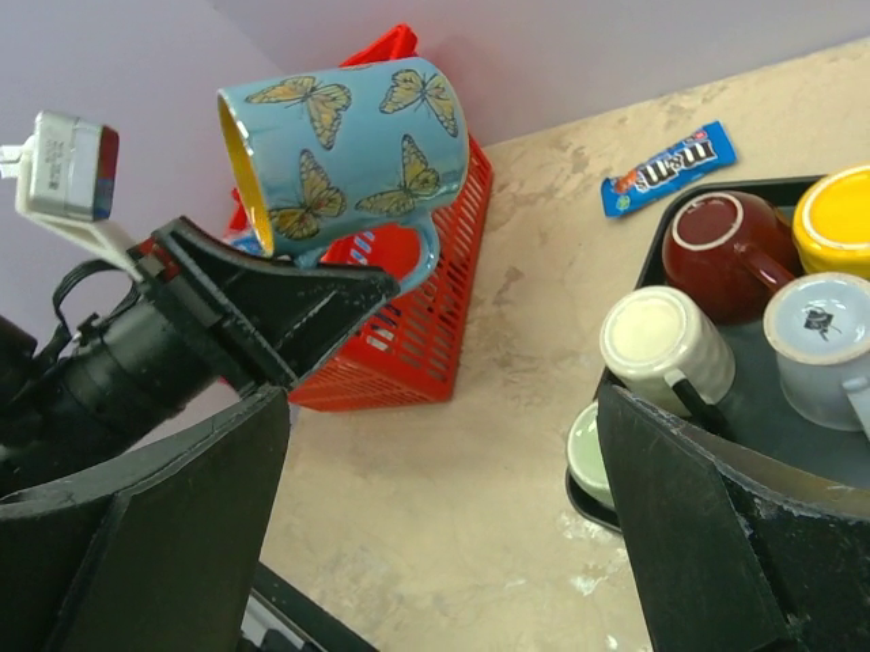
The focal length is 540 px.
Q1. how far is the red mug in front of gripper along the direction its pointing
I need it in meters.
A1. About 0.235 m

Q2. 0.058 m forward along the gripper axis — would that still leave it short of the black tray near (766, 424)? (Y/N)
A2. Y

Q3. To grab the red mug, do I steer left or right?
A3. Right

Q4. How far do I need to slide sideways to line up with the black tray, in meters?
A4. 0.253 m right

